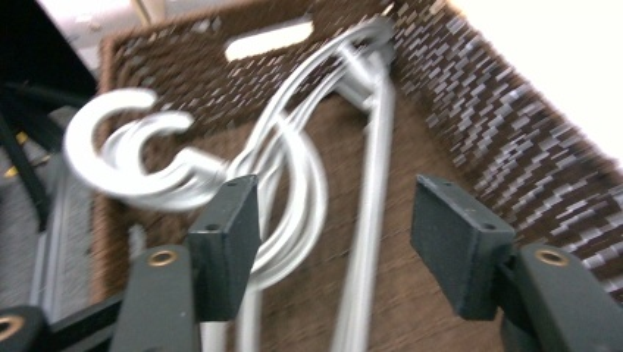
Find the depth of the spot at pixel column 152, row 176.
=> 17.7 cm
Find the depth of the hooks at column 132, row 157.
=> 18.3 cm
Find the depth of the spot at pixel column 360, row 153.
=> 31.3 cm
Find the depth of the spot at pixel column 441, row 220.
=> 8.8 cm
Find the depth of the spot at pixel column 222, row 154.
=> 32.4 cm
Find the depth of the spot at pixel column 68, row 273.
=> 100.7 cm
